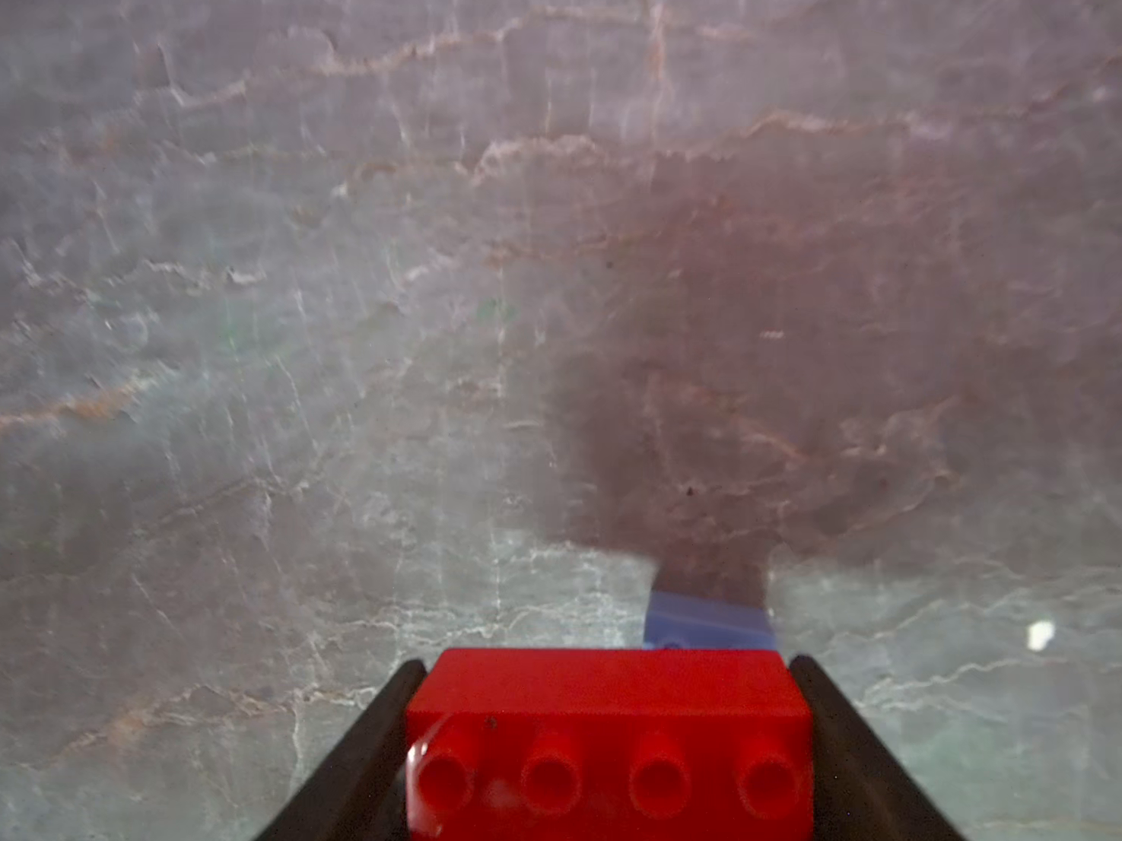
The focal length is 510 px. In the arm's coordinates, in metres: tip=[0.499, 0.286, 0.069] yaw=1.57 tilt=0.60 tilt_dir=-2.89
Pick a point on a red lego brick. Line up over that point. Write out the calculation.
Red lego brick: at (585, 759)
Spot straight below the gripper: (612, 694)
Error right in the image ≈ 0.000 m
Error up in the image ≈ 0.001 m
Image right, in the arm's axes = (cos(yaw), sin(yaw)) = (cos(1.57), sin(1.57)) = (0.001, 1.000)
Image up, in the arm's axes = (-sin(yaw), cos(yaw)) = (-1.000, 0.001)
Move = error right × image right + error up × image up = 0.000 × (0.001, 1.000) + 0.001 × (-1.000, 0.001) = (-0.001, 0.000) m
New position = tip + move = (0.499, 0.286) + (-0.001, 0.000) = (0.498, 0.286) m
Distance to move = √((-0.001)² + 0.000²) = 0.001 m
Lined up before moving (within 0.02 m)? 0.001 < 0.02, so yes
